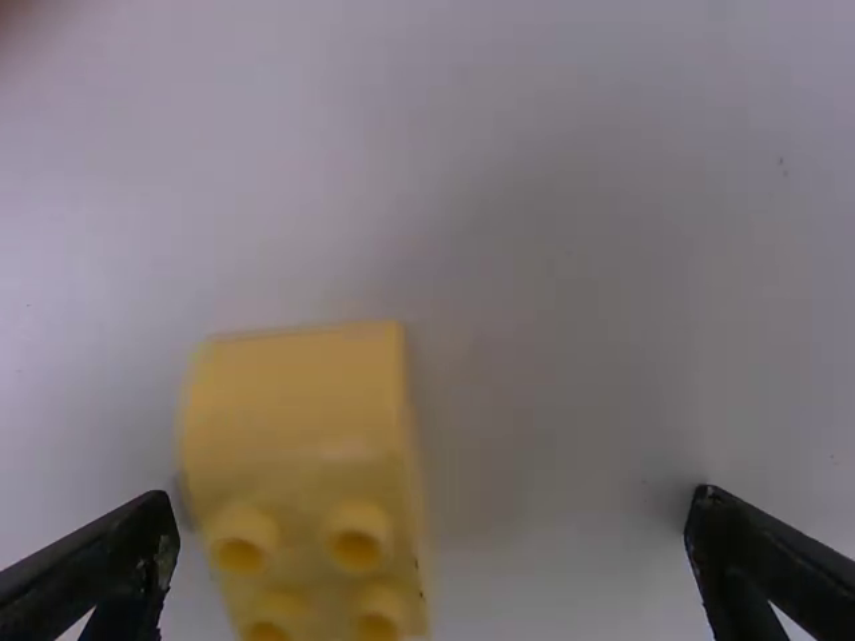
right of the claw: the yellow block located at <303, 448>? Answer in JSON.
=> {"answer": false}
